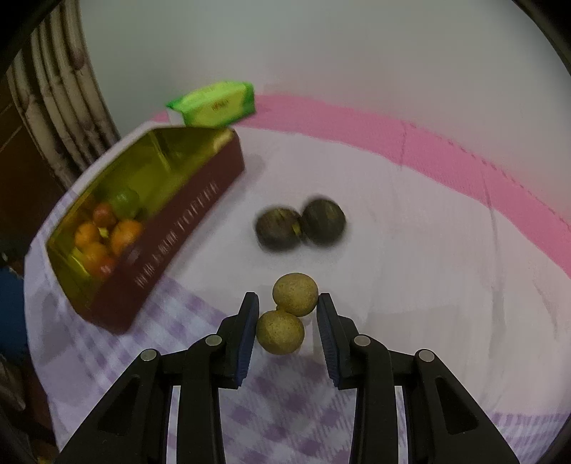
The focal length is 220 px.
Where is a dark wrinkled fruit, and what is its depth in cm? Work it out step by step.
Location: (324, 221)
Opposite edges: (304, 208), (342, 234)
Size in the image = √((342 − 304)² + (234 − 208)²) = 46 px
Real size ≈ 3.7 cm
Distance = focal length × real size / size in the image = 220 × 3.7 / 46 = 17.7 cm
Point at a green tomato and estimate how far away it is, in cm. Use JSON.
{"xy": [125, 203], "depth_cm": 19.7}
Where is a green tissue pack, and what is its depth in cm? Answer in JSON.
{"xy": [217, 105], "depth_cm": 28.5}
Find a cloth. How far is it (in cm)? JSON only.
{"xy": [449, 260], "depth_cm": 16.5}
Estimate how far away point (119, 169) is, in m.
0.234
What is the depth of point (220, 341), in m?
0.076
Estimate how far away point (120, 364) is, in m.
0.125
